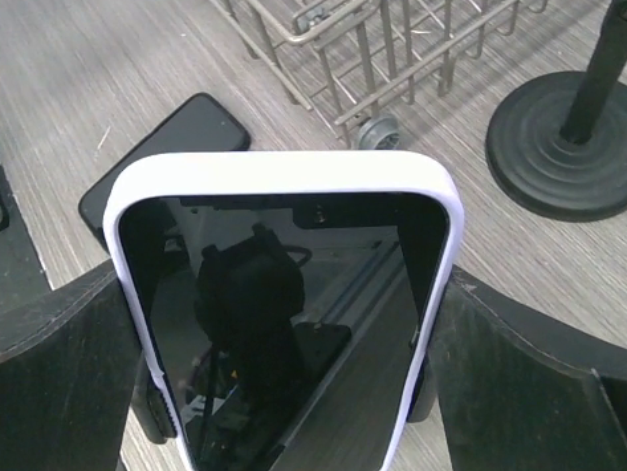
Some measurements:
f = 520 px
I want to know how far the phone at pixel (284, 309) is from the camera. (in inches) approx. 5.1 inches
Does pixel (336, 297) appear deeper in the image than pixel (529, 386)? yes
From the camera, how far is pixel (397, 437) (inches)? approx. 6.3 inches
